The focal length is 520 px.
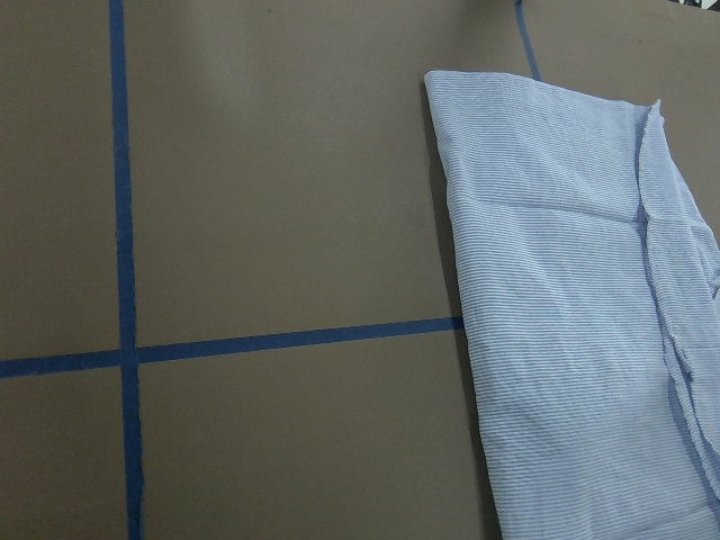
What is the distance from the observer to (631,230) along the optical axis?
1.672ft

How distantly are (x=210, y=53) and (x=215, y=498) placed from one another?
1.060ft

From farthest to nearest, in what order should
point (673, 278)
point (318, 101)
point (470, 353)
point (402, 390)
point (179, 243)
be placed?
point (673, 278)
point (318, 101)
point (470, 353)
point (402, 390)
point (179, 243)

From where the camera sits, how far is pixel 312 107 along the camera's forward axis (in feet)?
1.401

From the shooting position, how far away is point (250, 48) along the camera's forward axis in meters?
0.424

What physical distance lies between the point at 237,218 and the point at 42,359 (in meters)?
0.149

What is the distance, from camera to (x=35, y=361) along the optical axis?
30.1 cm

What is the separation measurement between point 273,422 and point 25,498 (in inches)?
5.48

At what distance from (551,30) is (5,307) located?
574 millimetres

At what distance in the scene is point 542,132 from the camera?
20.11 inches

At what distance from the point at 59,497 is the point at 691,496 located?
46.8cm

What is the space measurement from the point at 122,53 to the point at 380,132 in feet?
0.675

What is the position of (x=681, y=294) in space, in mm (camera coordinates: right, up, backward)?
(307, -20, -500)

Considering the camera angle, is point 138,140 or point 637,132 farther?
point 637,132

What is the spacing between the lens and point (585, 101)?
54.7cm

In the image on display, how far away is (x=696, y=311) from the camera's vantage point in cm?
50.3

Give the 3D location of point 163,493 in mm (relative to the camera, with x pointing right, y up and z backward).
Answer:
(-114, -127, -302)

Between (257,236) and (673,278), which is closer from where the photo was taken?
(257,236)

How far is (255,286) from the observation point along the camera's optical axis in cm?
36.1

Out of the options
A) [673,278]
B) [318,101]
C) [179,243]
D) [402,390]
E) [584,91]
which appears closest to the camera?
[179,243]

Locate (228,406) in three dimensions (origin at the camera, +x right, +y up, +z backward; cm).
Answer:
(-8.3, -8.4, -33.0)

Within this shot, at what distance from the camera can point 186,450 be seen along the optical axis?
12.34 inches

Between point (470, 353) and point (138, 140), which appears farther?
point (470, 353)
